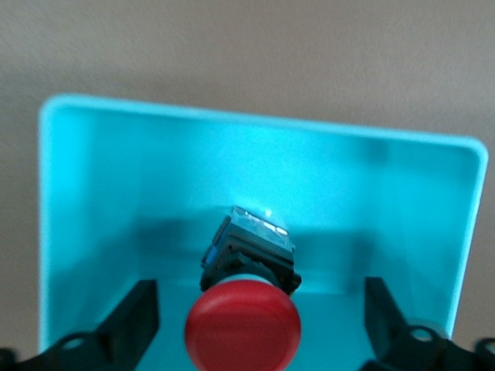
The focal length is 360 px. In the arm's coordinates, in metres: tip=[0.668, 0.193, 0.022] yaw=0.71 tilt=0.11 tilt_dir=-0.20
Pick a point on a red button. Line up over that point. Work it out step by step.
Red button: at (243, 327)
Going straight down, the gripper lands at: (263, 288)
Error right in the image ~ -0.006 m
Error up in the image ~ 0.014 m, after correcting for the viewing angle (in raw pixels, the point is below the landing spot)
Image right, in the arm's axes = (cos(yaw), sin(yaw)) = (cos(0.71), sin(0.71)) = (0.758, 0.652)
Image up, in the arm's axes = (-sin(yaw), cos(yaw)) = (-0.652, 0.758)
Move = error right * image right + error up * image up = -0.006 * (0.758, 0.652) + 0.014 * (-0.652, 0.758) = (-0.014, 0.007) m
New position = tip + move = (0.668, 0.193) + (-0.014, 0.007) = (0.654, 0.200) m
Distance to move = sqrt((-0.014)**2 + 0.007**2) = 0.016 m
Already lined up (within 0.02 m)? 0.016 < 0.02, so yes
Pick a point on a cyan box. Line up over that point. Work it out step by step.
Cyan box: at (97, 177)
Going straight down, the gripper lands at: (263, 288)
Error right in the image ~ -0.064 m
Error up in the image ~ 0.056 m
Image right, in the arm's axes = (cos(yaw), sin(yaw)) = (cos(0.71), sin(0.71)) = (0.758, 0.652)
Image up, in the arm's axes = (-sin(yaw), cos(yaw)) = (-0.652, 0.758)
Move = error right * image right + error up * image up = -0.064 * (0.758, 0.652) + 0.056 * (-0.652, 0.758) = (-0.085, 0.001) m
New position = tip + move = (0.668, 0.193) + (-0.085, 0.001) = (0.583, 0.194) m
Distance to move = sqrt((-0.085)**2 + 0.001**2) = 0.085 m
Already lined up (within 0.02 m)? 0.085 >= 0.02, so no
